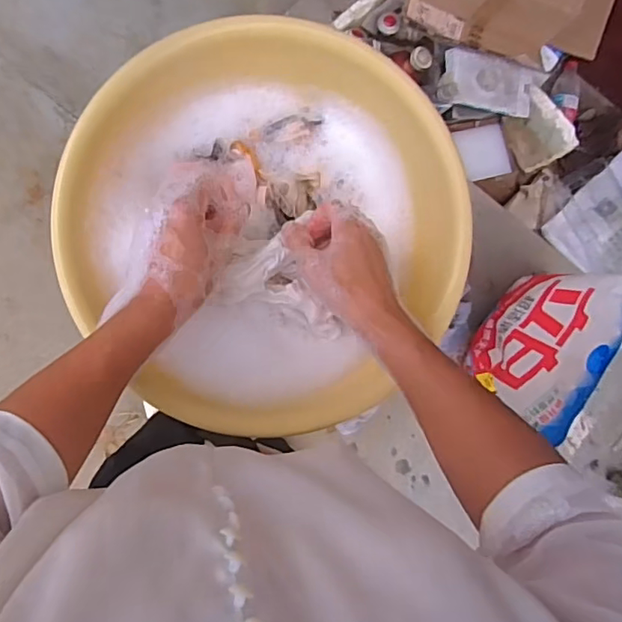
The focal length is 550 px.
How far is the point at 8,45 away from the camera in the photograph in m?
1.360

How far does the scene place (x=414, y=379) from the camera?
0.453m

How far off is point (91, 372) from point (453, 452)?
0.946ft

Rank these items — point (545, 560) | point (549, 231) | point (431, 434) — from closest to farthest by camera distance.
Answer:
1. point (545, 560)
2. point (431, 434)
3. point (549, 231)

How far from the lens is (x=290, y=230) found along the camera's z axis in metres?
0.531

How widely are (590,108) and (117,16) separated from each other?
133.5 centimetres

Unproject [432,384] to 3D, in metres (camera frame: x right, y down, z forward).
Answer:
(0.094, 0.059, 0.448)

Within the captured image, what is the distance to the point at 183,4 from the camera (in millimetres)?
1400

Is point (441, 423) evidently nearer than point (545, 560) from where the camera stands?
No

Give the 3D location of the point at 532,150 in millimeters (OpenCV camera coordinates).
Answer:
(567, -418, 1502)

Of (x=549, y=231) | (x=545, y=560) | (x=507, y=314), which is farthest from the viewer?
(x=549, y=231)

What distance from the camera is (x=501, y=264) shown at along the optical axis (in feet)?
4.052

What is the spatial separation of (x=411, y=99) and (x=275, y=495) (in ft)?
1.250

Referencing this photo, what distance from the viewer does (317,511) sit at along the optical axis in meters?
0.330

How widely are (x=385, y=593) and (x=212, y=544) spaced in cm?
8.7

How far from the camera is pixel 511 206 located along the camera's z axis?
1.320m

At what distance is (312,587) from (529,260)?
1.066 m

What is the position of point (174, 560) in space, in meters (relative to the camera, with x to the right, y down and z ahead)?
(-0.066, 0.119, 0.254)

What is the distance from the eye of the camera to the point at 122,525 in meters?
0.267

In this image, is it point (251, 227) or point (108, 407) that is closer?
point (108, 407)

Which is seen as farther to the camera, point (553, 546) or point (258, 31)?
point (258, 31)

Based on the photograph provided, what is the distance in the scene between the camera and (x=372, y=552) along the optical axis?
29.1 centimetres

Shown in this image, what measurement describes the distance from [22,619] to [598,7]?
1.530 metres
